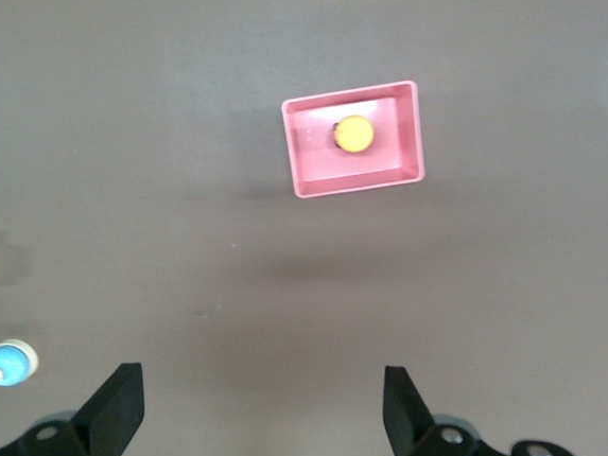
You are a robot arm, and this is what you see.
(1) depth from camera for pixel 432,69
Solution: 49.9 centimeters
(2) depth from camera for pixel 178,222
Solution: 54.2 centimeters
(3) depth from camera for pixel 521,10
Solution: 48.4 centimeters
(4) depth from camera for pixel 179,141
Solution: 51.9 centimeters
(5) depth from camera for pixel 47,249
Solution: 55.2 centimeters
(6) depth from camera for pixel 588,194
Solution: 53.3 centimeters
